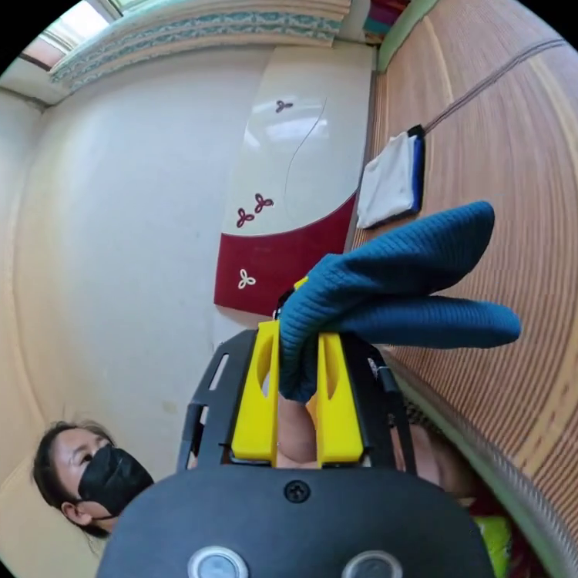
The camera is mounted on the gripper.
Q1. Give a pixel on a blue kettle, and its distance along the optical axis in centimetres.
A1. not in this picture

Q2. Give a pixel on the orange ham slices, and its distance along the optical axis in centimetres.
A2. not visible

Q3. Check whether the camera can see a headboard.
A3. yes

